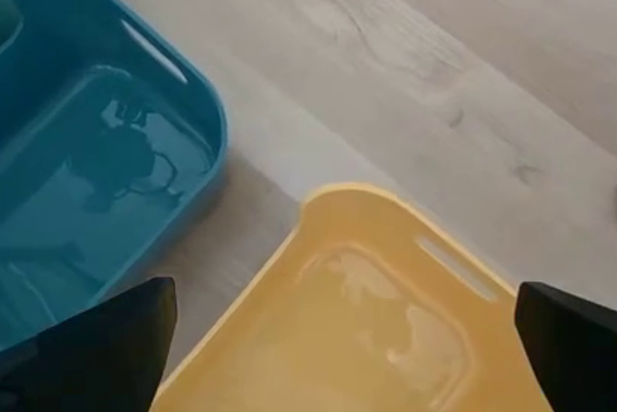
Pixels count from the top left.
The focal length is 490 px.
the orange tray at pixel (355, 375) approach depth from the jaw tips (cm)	12.6
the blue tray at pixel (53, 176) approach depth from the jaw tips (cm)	18.5
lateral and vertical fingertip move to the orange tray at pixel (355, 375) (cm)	right: 1.9; down: 12.5
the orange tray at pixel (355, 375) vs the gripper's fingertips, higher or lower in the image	lower
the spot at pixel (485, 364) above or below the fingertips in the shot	below
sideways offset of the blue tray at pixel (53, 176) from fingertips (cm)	left: 16.2
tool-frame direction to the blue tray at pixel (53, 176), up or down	down
